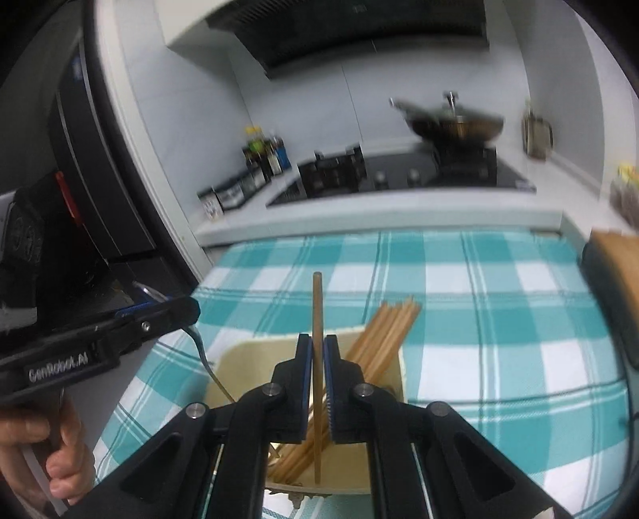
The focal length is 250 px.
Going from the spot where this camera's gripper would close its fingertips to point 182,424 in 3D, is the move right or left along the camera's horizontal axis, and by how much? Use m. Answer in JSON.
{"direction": "left", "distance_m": 0.043}

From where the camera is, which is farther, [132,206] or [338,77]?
[338,77]

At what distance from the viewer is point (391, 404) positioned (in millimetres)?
72

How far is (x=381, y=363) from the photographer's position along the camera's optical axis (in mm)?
170

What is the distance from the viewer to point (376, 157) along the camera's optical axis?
0.824 metres

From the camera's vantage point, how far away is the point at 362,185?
0.624m

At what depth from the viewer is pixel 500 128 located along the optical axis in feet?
1.411

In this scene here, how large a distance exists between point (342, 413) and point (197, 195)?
0.836m

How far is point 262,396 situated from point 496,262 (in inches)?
17.42

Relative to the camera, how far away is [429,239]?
0.451m

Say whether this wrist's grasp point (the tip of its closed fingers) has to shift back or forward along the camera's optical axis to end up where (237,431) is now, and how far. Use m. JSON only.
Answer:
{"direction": "back", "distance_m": 0.070}

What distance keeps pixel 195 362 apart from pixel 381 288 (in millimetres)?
346

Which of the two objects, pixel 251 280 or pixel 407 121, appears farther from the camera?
pixel 407 121

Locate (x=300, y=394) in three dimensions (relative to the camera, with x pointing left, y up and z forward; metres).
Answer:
(0.005, -0.042, 0.080)

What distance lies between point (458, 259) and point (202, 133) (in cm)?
89.1

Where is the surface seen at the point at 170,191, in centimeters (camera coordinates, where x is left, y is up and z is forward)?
(44.5, 26.1, 62.4)

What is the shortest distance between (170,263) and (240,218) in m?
0.327

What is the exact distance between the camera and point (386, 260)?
0.445 metres

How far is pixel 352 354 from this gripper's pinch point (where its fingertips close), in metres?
0.072

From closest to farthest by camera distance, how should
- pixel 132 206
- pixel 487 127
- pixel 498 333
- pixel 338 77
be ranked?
pixel 498 333, pixel 487 127, pixel 132 206, pixel 338 77

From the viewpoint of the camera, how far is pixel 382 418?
0.215ft

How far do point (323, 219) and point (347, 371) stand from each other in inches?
18.93

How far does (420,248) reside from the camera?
0.441 m

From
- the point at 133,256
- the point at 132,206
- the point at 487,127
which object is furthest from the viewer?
the point at 133,256

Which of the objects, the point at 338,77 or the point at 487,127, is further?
the point at 338,77

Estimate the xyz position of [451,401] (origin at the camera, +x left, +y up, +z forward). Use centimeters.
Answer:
(-15.5, -14.2, 22.2)

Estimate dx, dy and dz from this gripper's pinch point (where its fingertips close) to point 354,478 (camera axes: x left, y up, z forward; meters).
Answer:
(-0.038, -0.171, 0.056)
